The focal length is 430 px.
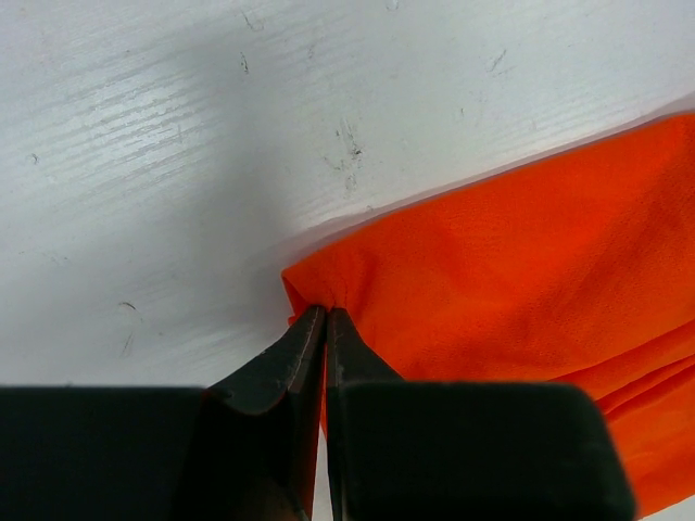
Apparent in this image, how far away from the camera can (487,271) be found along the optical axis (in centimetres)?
16.7

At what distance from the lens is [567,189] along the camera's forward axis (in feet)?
0.533

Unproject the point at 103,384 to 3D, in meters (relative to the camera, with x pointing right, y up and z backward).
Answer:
(-0.089, -0.043, -0.155)

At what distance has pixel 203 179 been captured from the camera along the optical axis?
0.137 metres

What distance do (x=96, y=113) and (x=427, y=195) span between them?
111mm

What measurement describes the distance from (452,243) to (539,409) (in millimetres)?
131

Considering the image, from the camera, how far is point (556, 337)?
0.179m

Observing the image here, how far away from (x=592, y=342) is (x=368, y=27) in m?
0.153

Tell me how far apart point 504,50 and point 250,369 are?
0.134m

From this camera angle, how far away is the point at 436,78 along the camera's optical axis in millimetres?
143

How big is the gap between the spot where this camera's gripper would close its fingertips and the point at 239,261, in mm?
37

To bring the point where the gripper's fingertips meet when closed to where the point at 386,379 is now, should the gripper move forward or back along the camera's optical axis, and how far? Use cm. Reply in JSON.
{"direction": "back", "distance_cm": 6.7}

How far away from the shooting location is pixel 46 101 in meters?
0.120

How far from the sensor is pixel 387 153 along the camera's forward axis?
0.148 metres

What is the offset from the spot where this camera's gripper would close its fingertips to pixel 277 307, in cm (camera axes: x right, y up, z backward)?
(-1.9, 0.2, -1.1)

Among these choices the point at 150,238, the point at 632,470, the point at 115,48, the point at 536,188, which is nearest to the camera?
the point at 115,48

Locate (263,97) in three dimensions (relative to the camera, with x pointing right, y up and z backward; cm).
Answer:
(-2.5, 5.3, -13.2)

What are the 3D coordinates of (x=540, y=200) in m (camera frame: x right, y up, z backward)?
(0.076, 0.026, -0.162)

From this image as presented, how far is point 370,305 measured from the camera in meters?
0.161

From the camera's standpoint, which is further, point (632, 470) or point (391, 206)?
point (632, 470)

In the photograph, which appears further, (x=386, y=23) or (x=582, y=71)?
(x=582, y=71)

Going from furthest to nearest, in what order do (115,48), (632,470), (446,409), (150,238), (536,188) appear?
(632,470), (536,188), (150,238), (115,48), (446,409)

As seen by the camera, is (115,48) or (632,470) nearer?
(115,48)

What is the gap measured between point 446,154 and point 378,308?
0.062 meters

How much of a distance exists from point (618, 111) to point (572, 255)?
0.058 metres

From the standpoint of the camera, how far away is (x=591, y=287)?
0.579 ft

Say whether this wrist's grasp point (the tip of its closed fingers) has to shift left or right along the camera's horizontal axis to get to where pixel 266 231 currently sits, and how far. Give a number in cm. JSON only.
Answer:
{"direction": "left", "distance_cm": 2.1}
